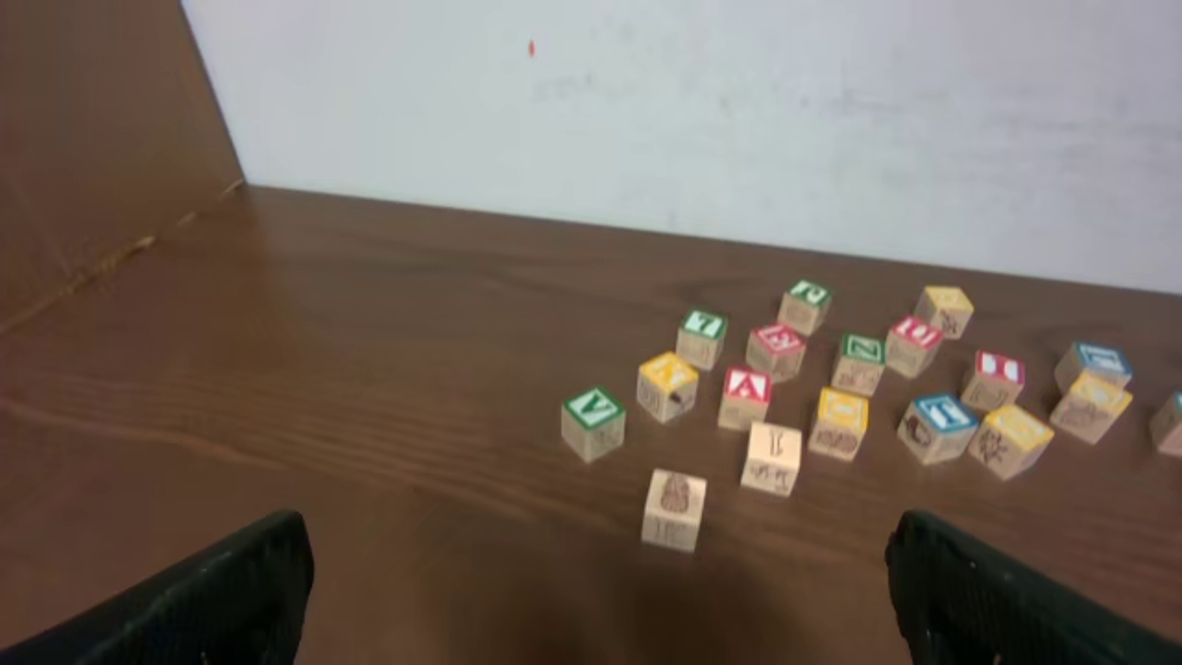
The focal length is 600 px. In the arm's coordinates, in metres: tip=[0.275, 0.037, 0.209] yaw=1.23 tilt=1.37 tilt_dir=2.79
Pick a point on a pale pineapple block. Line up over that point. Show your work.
Pale pineapple block: pixel (1094, 403)
Spot straight below the gripper: below the picture
Error right in the picture ≈ 0.335 m
Error up in the picture ≈ 0.226 m
Picture right, in the arm's axes = (cos(yaw), sin(yaw)) = (cos(1.23), sin(1.23)) = (0.334, 0.942)
Picture up, in the arm's axes = (-sin(yaw), cos(yaw)) = (-0.942, 0.334)
Move = error right · picture right + error up · picture up = 0.335 · (0.334, 0.942) + 0.226 · (-0.942, 0.334) = (-0.101, 0.391) m
New position = tip + move = (0.275, 0.037) + (-0.101, 0.391) = (0.174, 0.428) m
Distance to move = √((-0.101)² + 0.391²) = 0.404 m
Lined up before moving (within 0.02 m)? 0.404 ≥ 0.02, so no
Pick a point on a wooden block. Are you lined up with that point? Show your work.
Wooden block: pixel (1011, 440)
Spot straight below the gripper: below the picture
Error right in the picture ≈ 0.262 m
Error up in the picture ≈ 0.194 m
Picture right, in the arm's axes = (cos(yaw), sin(yaw)) = (cos(1.23), sin(1.23)) = (0.334, 0.942)
Picture up, in the arm's axes = (-sin(yaw), cos(yaw)) = (-0.942, 0.334)
Move = error right · picture right + error up · picture up = 0.262 · (0.334, 0.942) + 0.194 · (-0.942, 0.334) = (-0.095, 0.312) m
New position = tip + move = (0.275, 0.037) + (-0.095, 0.312) = (0.180, 0.349) m
Distance to move = √((-0.095)² + 0.312²) = 0.326 m
Lined up (within 0.02 m)? 0.326 ≥ 0.02, so no
